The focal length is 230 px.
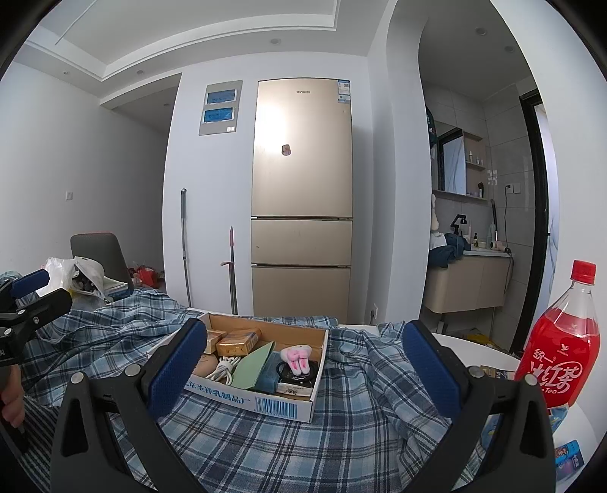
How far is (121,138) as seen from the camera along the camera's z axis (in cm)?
216.3

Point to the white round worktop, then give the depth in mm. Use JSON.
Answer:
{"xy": [474, 347], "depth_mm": 354}

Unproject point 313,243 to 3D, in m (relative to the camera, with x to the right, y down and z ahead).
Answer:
(0.053, -0.049, 1.193)

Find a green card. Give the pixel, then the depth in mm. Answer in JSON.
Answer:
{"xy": [255, 366], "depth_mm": 274}

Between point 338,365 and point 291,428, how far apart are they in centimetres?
15.4

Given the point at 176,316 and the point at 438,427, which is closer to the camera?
the point at 438,427

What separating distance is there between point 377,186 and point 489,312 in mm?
1573

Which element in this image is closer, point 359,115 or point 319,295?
point 319,295

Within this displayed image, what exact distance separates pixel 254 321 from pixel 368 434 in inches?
11.19

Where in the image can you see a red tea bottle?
(562, 355)

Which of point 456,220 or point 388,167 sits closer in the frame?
point 388,167

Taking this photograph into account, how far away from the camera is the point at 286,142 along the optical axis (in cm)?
111.9

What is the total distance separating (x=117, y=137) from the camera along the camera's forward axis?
2.074 m

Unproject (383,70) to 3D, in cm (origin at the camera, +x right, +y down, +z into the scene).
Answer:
(55.4, -125.6, 116.4)

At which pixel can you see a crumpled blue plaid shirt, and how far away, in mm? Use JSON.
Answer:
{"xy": [235, 436], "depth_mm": 190}

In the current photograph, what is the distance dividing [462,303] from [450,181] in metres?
1.044

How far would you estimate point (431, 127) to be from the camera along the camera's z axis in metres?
1.195

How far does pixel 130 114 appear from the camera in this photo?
2.130m

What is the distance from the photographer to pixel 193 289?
178.6 centimetres

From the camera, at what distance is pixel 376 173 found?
5.098 feet

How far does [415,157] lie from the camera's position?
1177 millimetres

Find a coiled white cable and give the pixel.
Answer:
(225, 367)
